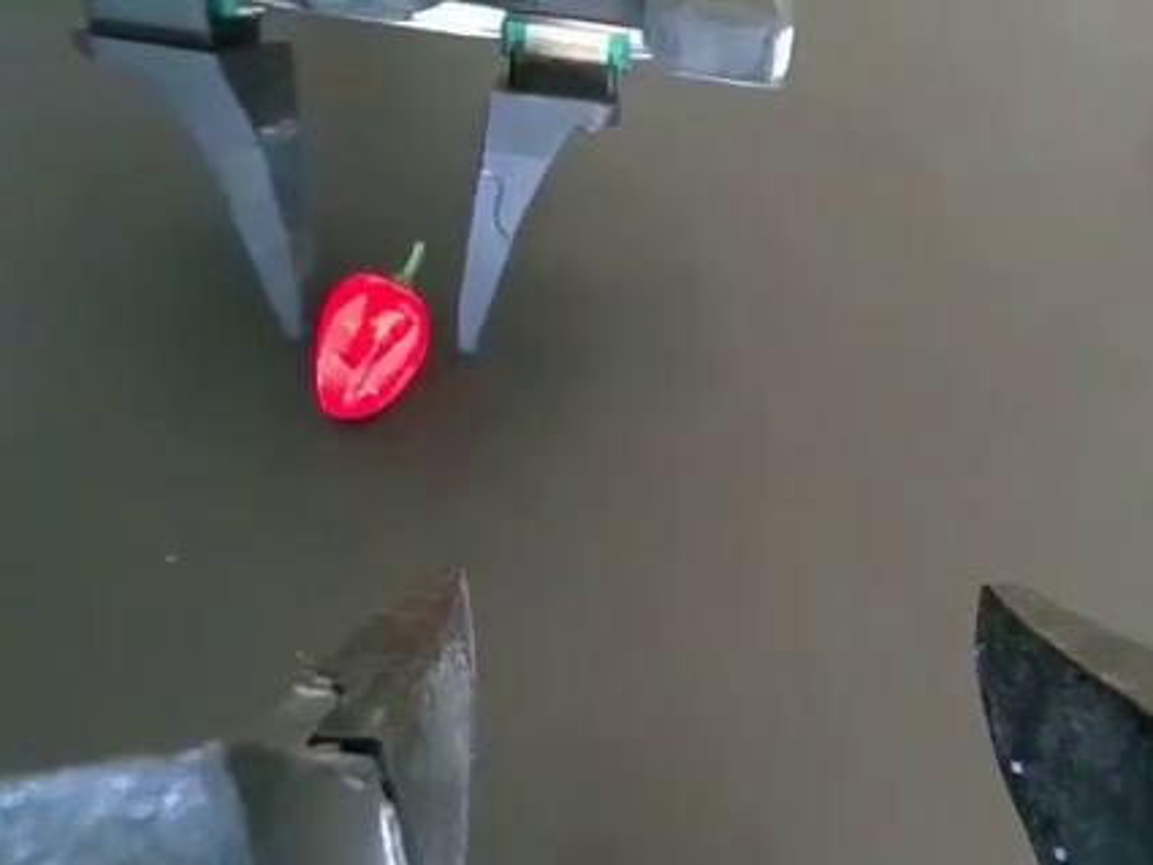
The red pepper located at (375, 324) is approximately 3 centimetres in width.
